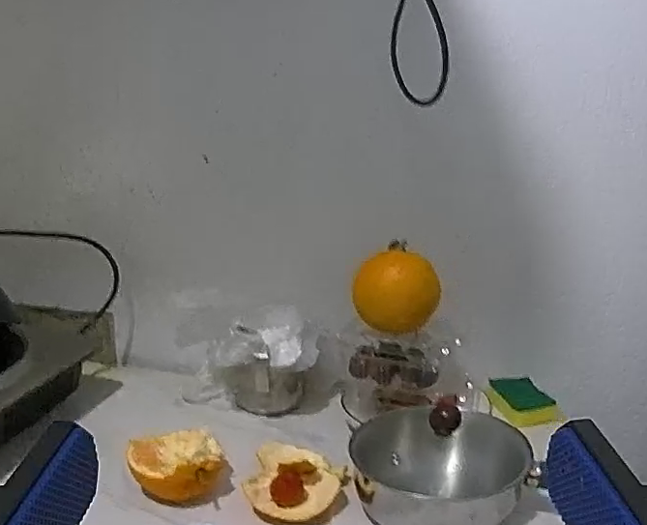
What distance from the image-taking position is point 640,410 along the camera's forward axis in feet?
2.475

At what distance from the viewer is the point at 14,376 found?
57.6 cm

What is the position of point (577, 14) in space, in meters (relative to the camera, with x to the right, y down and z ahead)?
(0.322, -0.313, 0.661)

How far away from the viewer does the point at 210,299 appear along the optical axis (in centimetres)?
80.4

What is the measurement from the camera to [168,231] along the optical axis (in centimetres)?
79.6

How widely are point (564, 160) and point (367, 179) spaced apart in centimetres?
25.3

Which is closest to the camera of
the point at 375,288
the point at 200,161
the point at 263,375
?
the point at 375,288

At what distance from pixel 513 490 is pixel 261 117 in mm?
530

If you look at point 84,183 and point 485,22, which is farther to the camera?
point 84,183

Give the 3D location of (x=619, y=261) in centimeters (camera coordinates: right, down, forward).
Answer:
(38.9, 0.0, 71.9)

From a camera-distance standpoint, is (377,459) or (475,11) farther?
(475,11)

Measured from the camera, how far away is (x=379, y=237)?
0.757 m

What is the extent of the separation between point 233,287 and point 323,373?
167 millimetres

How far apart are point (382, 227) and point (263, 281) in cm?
17.3

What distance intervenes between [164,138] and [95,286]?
0.242 meters

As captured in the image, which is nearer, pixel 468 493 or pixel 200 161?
pixel 468 493

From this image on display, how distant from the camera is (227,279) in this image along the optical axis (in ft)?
2.616

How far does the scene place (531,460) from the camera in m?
0.483

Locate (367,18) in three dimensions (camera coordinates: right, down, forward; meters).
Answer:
(0.056, -0.304, 0.702)

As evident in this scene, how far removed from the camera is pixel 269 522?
504 millimetres

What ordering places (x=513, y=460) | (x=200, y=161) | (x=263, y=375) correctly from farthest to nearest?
(x=200, y=161)
(x=263, y=375)
(x=513, y=460)

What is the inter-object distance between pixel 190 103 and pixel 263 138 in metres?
0.111

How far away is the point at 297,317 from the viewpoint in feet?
2.306
